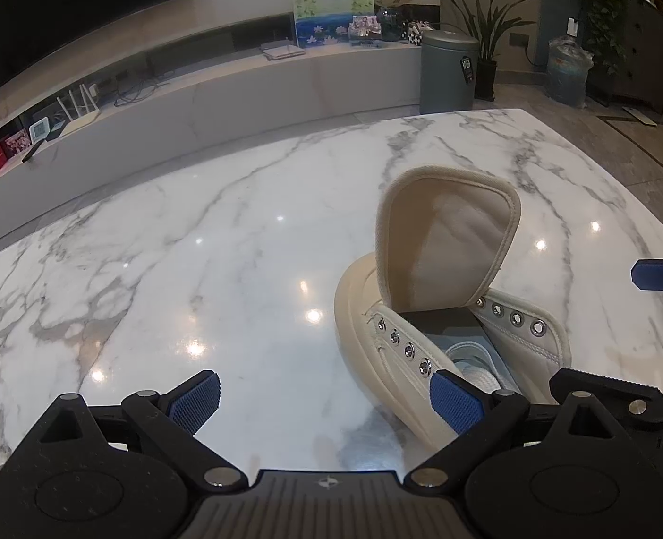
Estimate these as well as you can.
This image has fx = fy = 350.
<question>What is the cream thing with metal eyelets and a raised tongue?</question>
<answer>A shoe</answer>
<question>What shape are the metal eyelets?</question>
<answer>Round</answer>
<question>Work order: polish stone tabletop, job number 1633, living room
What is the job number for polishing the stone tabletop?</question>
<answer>1633</answer>
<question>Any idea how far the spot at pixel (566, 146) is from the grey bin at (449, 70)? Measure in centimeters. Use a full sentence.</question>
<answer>Measured in 3D, the distance from the spot at pixel (566, 146) to the grey bin at (449, 70) is 94.9 centimeters.</answer>
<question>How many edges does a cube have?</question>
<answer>A cube has twelve edges.</answer>
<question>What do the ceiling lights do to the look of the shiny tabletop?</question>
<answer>They leave small bright reflections</answer>
